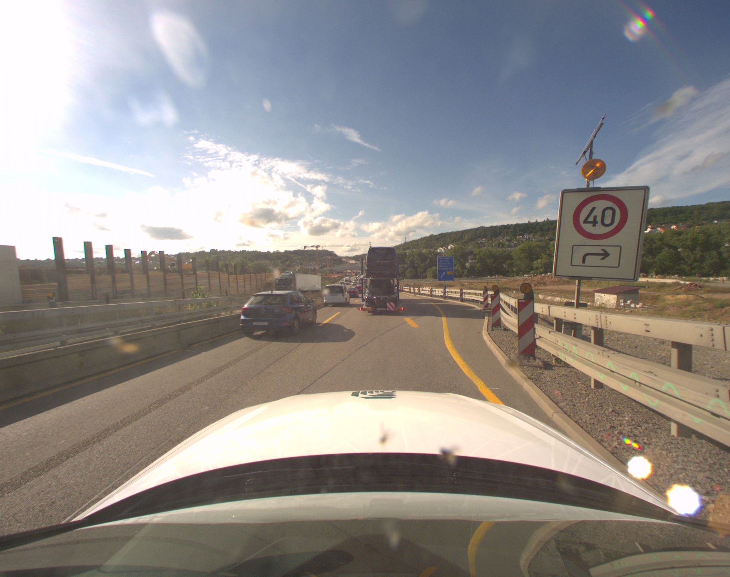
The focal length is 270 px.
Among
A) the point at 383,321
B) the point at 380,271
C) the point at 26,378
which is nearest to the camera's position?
the point at 26,378

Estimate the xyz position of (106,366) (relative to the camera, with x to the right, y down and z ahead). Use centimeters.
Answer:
(-494, 146, 511)

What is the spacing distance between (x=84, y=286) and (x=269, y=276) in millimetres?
47839

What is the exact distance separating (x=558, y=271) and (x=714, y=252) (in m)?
1.94

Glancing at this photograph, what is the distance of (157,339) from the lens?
638 centimetres

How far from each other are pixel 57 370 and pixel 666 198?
1029cm

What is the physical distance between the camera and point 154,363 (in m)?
5.63

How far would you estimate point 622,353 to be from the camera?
5.91 metres

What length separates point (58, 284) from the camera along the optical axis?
22.1 m

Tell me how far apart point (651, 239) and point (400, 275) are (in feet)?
38.8

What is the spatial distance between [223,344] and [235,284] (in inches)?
1859

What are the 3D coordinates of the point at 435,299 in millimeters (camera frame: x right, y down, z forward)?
(7484, 1370, 31235)

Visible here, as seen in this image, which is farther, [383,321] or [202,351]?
[383,321]

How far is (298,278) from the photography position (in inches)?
1869

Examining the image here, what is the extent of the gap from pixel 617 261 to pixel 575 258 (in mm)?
625

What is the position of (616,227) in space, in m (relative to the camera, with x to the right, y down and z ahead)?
(4.34, -1.04, 4.81)

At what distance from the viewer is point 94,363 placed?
16.2ft

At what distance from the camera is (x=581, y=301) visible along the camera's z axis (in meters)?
29.1

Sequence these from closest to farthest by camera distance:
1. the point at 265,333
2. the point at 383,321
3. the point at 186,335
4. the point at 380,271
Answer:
the point at 186,335 < the point at 265,333 < the point at 383,321 < the point at 380,271

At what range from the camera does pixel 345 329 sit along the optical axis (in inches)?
385

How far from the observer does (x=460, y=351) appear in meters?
6.19
